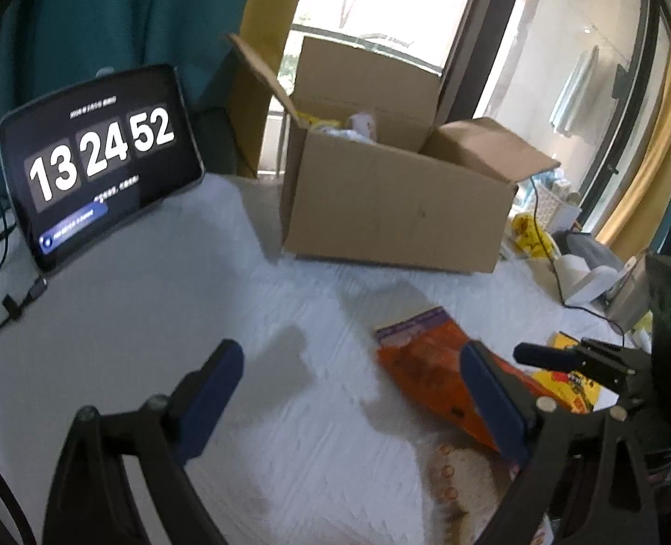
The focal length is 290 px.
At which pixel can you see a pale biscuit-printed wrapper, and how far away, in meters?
(463,478), 0.138 meters

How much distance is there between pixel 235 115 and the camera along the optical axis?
1.156 feet

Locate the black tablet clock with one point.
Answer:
[98, 161]

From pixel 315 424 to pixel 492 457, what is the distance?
0.427 ft

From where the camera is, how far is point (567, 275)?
0.328m

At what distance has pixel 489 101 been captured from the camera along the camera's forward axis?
161.3cm

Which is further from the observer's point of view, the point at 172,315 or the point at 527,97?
the point at 527,97

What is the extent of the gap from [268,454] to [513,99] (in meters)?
2.320

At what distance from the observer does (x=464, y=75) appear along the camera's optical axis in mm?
378

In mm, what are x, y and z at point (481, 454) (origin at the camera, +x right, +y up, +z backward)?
(101, -130, -151)

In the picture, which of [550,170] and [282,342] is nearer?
[282,342]

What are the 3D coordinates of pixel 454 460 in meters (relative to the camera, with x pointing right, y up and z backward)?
(0.079, -0.129, -0.150)

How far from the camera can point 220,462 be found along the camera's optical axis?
0.440 ft

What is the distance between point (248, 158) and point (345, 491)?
45.1 centimetres

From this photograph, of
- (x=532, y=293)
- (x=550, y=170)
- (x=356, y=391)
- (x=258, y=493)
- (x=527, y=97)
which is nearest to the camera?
(x=258, y=493)

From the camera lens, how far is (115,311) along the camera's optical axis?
17.9cm

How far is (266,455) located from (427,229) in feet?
0.791

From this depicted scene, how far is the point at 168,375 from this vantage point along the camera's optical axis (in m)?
0.163

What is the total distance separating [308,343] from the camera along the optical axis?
216 mm
